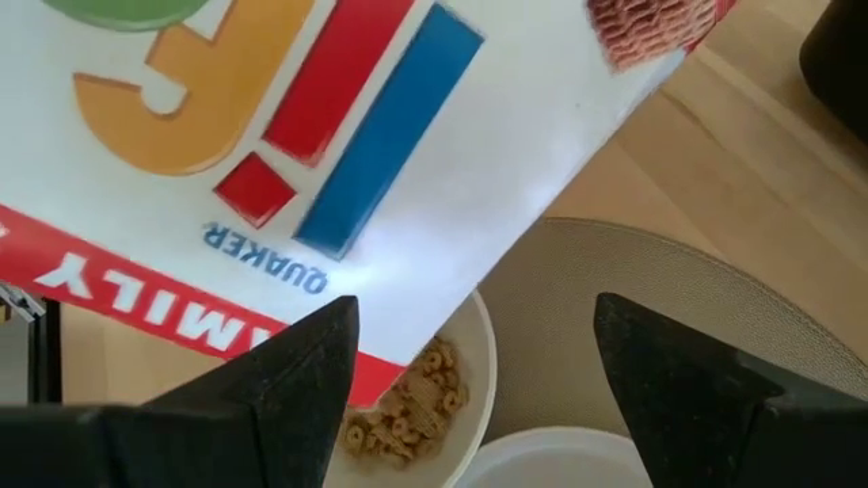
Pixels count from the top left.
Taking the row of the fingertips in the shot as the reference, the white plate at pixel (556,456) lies below it.
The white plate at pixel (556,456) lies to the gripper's right.
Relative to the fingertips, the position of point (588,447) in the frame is lower.
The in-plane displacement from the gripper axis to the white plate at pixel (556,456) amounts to 5.4 cm to the right and 12.5 cm down.
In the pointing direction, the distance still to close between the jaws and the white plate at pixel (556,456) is 7.7 cm.
